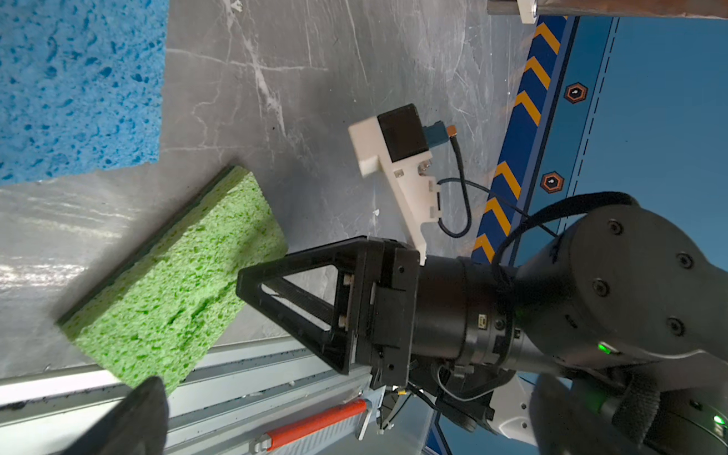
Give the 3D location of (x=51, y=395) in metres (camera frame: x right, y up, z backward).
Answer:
(-0.154, -0.076, -0.188)

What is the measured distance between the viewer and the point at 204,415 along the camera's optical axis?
281mm

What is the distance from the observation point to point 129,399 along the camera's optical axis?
8.5cm

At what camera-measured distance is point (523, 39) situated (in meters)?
0.743

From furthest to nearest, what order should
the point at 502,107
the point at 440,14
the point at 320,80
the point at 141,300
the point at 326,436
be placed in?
1. the point at 502,107
2. the point at 326,436
3. the point at 440,14
4. the point at 320,80
5. the point at 141,300

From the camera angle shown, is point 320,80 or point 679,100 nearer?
point 320,80

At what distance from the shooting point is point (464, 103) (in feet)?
1.792

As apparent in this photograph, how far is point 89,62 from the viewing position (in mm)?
128

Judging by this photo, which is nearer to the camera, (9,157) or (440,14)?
(9,157)

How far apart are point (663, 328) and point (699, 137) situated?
79.1 centimetres

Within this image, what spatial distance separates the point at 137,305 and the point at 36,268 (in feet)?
0.146

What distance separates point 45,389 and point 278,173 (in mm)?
165

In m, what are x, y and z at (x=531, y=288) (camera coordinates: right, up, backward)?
(0.082, -0.027, -0.192)

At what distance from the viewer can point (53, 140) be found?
0.134 m

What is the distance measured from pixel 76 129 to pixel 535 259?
0.215 meters

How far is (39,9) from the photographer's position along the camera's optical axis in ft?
0.357

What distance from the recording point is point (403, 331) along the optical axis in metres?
0.195

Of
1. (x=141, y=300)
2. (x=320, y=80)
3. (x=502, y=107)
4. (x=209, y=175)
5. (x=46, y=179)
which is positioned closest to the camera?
(x=46, y=179)

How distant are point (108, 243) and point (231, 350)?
0.422ft

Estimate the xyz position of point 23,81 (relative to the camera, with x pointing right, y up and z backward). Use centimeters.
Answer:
(-11.5, 4.6, -11.7)

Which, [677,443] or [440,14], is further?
[440,14]

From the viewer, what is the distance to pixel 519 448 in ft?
2.637

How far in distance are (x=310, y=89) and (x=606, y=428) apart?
248mm
